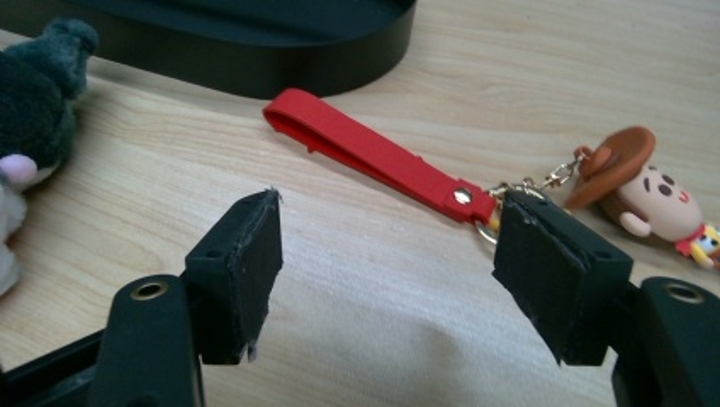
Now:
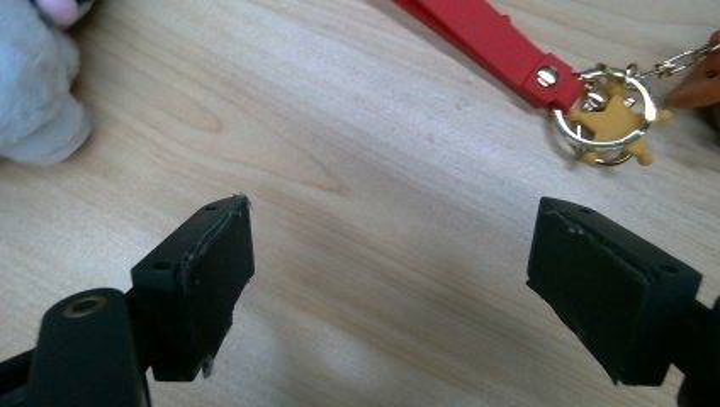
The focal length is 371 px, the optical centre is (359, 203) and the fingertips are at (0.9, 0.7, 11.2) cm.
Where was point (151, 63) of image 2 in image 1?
[100, 216]
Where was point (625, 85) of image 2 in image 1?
[527, 195]
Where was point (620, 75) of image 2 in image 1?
[520, 189]
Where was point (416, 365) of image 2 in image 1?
out of view
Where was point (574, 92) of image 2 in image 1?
[489, 205]
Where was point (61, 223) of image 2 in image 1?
out of view
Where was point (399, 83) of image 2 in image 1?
[337, 215]
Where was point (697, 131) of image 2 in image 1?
[600, 228]
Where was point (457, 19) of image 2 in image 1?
[379, 160]
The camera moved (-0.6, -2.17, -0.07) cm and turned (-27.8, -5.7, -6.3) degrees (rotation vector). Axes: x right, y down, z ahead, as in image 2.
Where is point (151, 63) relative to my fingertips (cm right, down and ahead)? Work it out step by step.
In image 1: (100, 216)
Lens distortion: small
Without the rotation = (100, 216) rotated by (27.8, 5.7, 6.3) degrees = (134, -1)
Parallax in y = -1 − 63 = -64 px
Pixels from centre = -1 − 203 = -204 px
Depth = (focal length × move down − pixels from centre × move ahead) ÷ parallax = (371 × (-2.17) − (-204) × (-0.07)) ÷ (-64) = (-805.07 − 14.28) ÷ (-64) = -819.35 ÷ (-64) = 12.8 cm
Right of the camera = (x − centre x) × depth ÷ focal length = (151 − 359) × 12.8 ÷ 371 = -7.2 cm
Down from the camera = (y − centre y) × depth ÷ focal length = (63 − 203) × 12.8 ÷ 371 = -4.8 cm
Offset = (right, down, depth) − fingertips = (-7.2, -4.8, 12.8) − (0.9, 0.7, 11.2) = (-8.1, -5.5, 1.6) cm
Would the fingertips close on that exact spot? no
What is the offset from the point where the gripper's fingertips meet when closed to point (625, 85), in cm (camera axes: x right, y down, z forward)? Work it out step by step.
In image 1: (527, 195)
Lens distortion: small
Without the rotation = (527, 195) rotated by (27.8, 5.7, 6.3) degrees = (612, 17)
Parallax in y = 17 − 85 = -68 px
Pixels from centre = 17 − 203 = -186 px
Depth = (focal length × move down − pixels from centre × move ahead) ÷ parallax = (371 × (-2.17) − (-186) × (-0.07)) ÷ (-68) = (-805.07 − 13.02) ÷ (-68) = -818.09 ÷ (-68) = 12.0 cm
Right of the camera = (x − centre x) × depth ÷ focal length = (625 − 359) × 12.0 ÷ 371 = 8.6 cm
Down from the camera = (y − centre y) × depth ÷ focal length = (85 − 203) × 12.0 ÷ 371 = -3.8 cm
Offset = (right, down, depth) − fingertips = (8.6, -3.8, 12.0) − (0.9, 0.7, 11.2) = (7.7, -4.5, 0.8) cm
Would the fingertips close on that exact spot? no
